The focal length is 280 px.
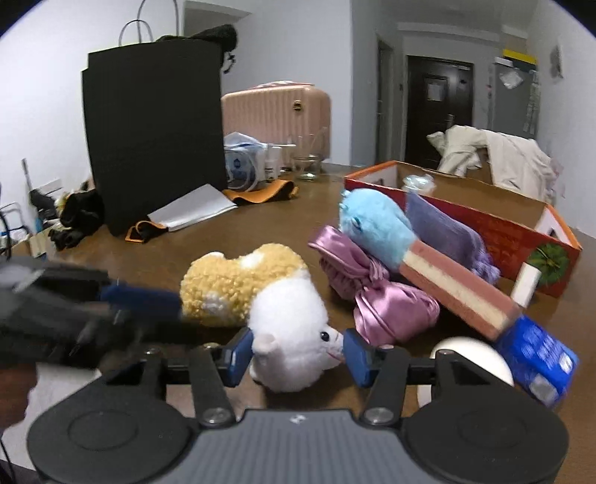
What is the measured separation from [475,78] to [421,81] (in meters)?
0.973

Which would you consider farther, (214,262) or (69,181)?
(69,181)

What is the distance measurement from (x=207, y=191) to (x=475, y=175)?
43.60 inches

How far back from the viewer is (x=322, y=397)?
0.168 meters

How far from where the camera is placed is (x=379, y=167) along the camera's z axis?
45.1 cm

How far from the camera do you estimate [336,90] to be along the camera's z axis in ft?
8.214

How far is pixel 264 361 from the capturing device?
0.136 m

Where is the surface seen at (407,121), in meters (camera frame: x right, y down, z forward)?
(1.891, -2.579, 4.104)

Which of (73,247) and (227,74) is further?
(227,74)

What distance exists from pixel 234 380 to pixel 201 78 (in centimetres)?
51.9

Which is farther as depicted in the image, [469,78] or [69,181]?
[469,78]

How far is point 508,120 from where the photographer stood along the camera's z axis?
1.976 m

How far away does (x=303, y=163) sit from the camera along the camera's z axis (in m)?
0.634

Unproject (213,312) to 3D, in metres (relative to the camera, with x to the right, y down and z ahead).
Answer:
(-0.063, 0.032, 0.193)

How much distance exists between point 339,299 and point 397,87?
471.2cm

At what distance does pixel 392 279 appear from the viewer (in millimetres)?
237

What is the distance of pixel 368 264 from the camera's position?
0.228 meters

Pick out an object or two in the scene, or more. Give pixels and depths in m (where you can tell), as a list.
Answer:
- brown table [123,257]: 0.340 m
- red cardboard box [484,227]: 0.270 m
- pink satin pouch [387,309]: 0.194 m
- white ball [469,357]
- blue packet [536,354]
- striped foam block [458,287]: 0.183 m
